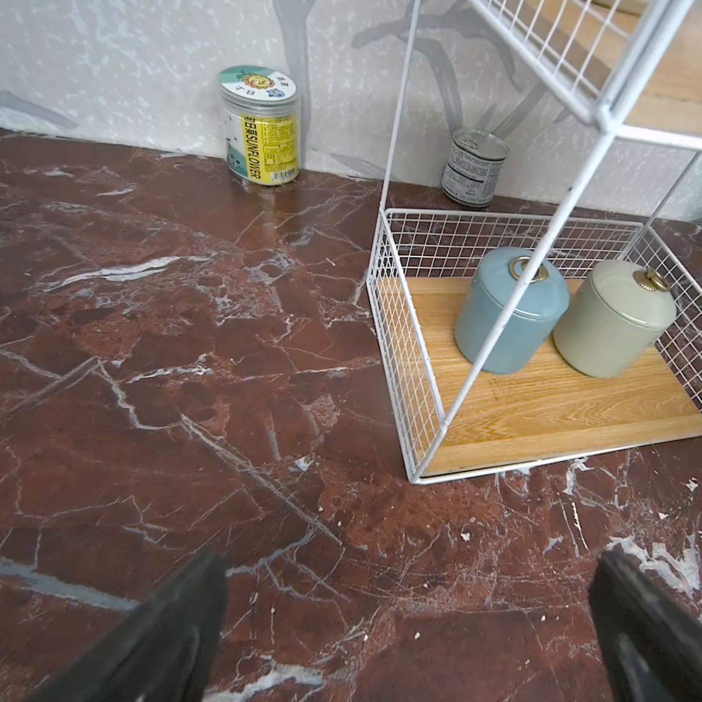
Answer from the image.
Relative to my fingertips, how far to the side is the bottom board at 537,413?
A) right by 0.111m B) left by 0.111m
A
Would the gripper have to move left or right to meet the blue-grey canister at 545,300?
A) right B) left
A
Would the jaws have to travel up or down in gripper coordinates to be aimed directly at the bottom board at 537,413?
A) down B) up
A
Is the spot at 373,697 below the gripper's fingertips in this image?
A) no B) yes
B
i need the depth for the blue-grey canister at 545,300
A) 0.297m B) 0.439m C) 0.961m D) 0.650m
A
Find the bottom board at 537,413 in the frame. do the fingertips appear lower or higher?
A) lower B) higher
A
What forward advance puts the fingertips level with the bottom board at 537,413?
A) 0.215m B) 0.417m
A
